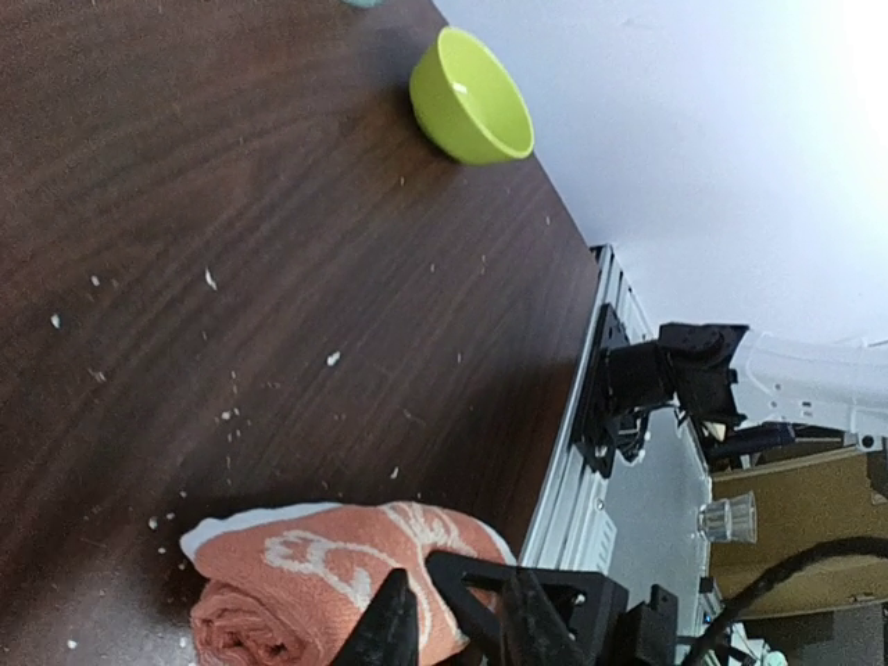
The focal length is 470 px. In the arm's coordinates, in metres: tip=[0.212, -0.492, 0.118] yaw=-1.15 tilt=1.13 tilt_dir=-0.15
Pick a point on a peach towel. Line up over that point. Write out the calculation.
Peach towel: pixel (294, 582)
Going straight down, the gripper lands at: (324, 573)
Offset right in the image ≈ -0.008 m
Offset up in the image ≈ -0.004 m
Image right, in the arm's axes = (cos(yaw), sin(yaw)) = (cos(-1.15), sin(-1.15)) = (0.408, -0.913)
Image up, in the arm's axes = (-sin(yaw), cos(yaw)) = (0.913, 0.408)
Move = offset right × image right + offset up × image up = -0.008 × (0.408, -0.913) + (-0.004) × (0.913, 0.408) = (-0.007, 0.006) m
Target = tip + move = (0.212, -0.492) + (-0.007, 0.006) = (0.205, -0.486) m
Distance to move = √((-0.007)² + 0.006²) = 0.009 m
Lined up to begin with (within 0.02 m)? 0.009 < 0.02, so yes
